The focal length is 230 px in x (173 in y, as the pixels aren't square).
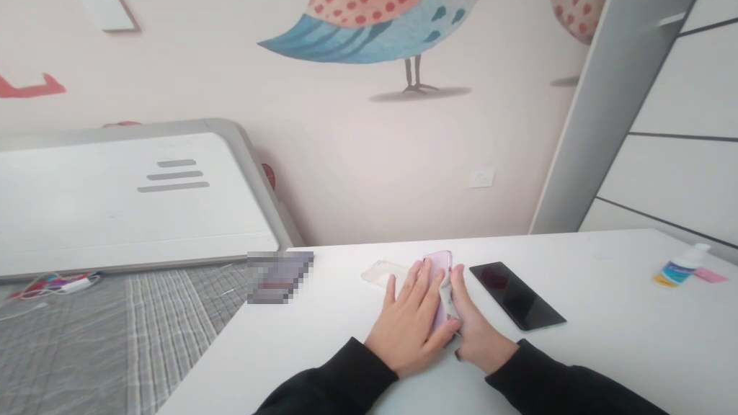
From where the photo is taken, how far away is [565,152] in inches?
28.24

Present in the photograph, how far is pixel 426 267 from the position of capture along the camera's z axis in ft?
1.015

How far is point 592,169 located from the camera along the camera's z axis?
0.644 meters

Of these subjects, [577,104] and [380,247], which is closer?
[380,247]

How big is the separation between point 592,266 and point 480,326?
13.21 inches

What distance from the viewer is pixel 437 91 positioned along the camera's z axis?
70.9cm

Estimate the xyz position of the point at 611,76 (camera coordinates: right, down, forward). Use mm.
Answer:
(620, -444, 556)

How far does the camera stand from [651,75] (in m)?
0.493

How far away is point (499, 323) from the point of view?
312mm

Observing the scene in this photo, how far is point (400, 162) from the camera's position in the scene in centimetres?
83.6

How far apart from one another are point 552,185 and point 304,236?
3.396 feet

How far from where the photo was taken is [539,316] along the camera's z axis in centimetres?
30.4

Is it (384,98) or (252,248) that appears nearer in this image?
(384,98)

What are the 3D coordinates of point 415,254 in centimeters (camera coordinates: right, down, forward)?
(10.7, 14.3, 50.3)

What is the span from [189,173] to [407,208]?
713 mm

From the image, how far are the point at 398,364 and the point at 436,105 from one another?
844 millimetres

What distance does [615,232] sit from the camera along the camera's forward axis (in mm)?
491

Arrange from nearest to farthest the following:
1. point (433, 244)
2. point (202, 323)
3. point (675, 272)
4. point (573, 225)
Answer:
1. point (675, 272)
2. point (433, 244)
3. point (202, 323)
4. point (573, 225)

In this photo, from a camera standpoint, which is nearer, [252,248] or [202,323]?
[202,323]

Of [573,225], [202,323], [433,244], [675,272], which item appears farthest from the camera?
[573,225]

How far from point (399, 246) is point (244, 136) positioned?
573 mm

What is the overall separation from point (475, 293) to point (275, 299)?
1.244ft

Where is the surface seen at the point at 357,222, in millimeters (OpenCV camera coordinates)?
(-45, 87, 1000)
